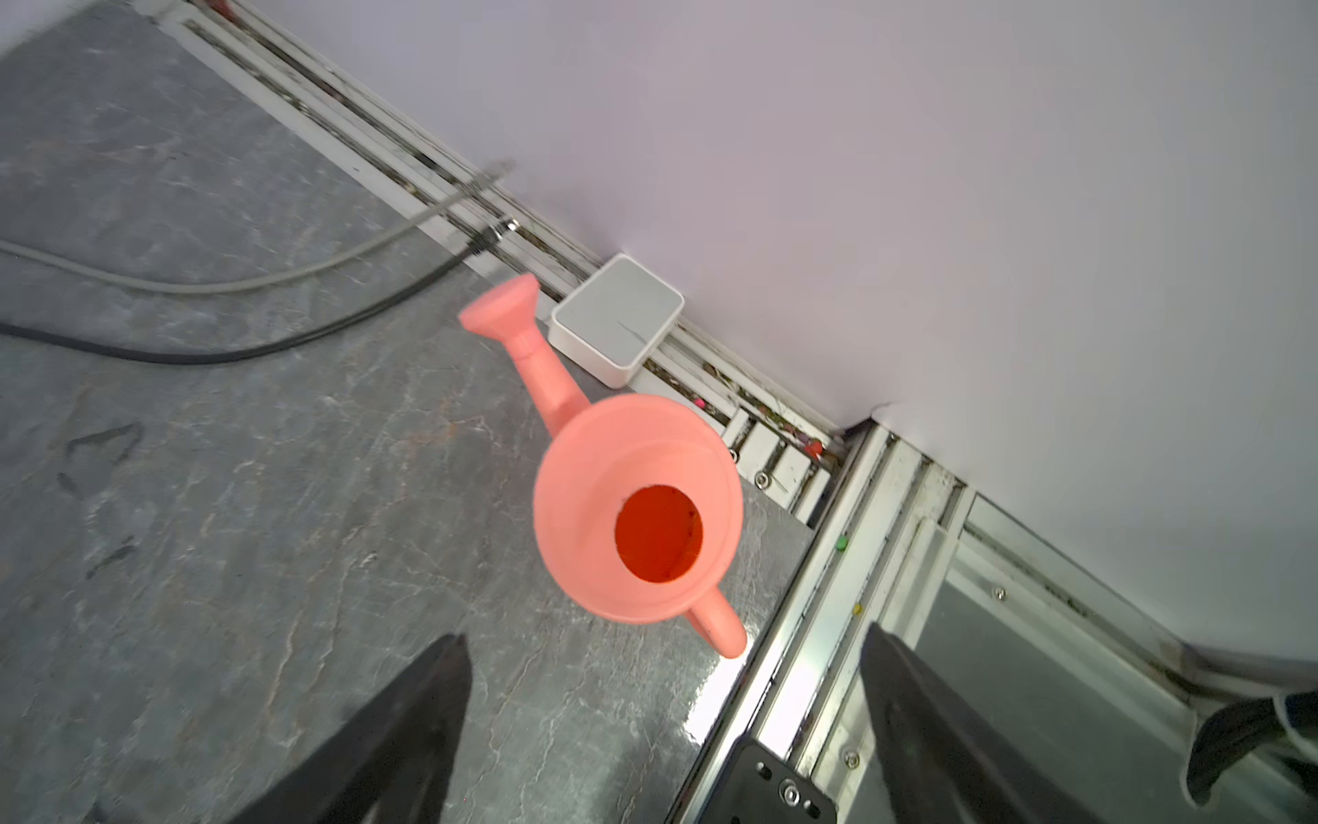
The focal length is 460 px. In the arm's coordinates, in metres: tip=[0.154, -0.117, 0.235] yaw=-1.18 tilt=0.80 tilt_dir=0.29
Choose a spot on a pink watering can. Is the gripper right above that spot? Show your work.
Pink watering can: pixel (638, 487)
Spot straight below the gripper: (636, 610)
Error right in the image ~ 0.001 m
Error up in the image ~ 0.047 m
Image right, in the arm's axes = (cos(yaw), sin(yaw)) = (cos(-1.18), sin(-1.18)) = (0.381, -0.925)
Image up, in the arm's axes = (-sin(yaw), cos(yaw)) = (0.925, 0.381)
Move = error right * image right + error up * image up = 0.001 * (0.381, -0.925) + 0.047 * (0.925, 0.381) = (0.044, 0.017) m
Goal = tip + move = (0.154, -0.117) + (0.044, 0.017) = (0.198, -0.100) m
Distance to move = sqrt(0.044**2 + 0.017**2) = 0.047 m
Lined up (within 0.02 m)? 0.047 >= 0.02, so no
